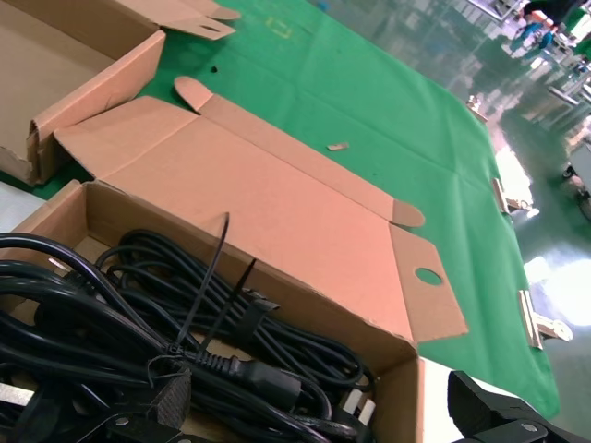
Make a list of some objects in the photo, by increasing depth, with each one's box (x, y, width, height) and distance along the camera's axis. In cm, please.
1. open cardboard box: [18, 78, 448, 365]; 28.6 cm
2. open cardboard box: [0, 0, 239, 185]; 32.7 cm
3. metal clamp: [519, 291, 54, 59]; 43.3 cm
4. brown cardboard scrap: [327, 142, 22, 9]; 45.3 cm
5. metal clamp: [491, 177, 20, 37]; 56.9 cm
6. metal clamp: [465, 95, 23, 29]; 75.7 cm

